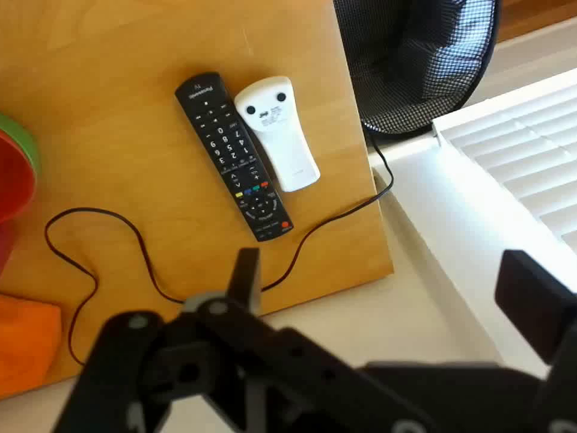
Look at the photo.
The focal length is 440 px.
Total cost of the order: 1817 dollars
Quick one: depth of the white handset seen at (280, 138)? Tell me briefly.
I'd estimate 479 mm.
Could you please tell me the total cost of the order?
1817 dollars
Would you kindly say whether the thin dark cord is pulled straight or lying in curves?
The cord is lying in loose curves.
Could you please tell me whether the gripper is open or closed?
The gripper appears to be open, with its two dark fingers spread well apart.
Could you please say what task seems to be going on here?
Possibly reaching for items on a table
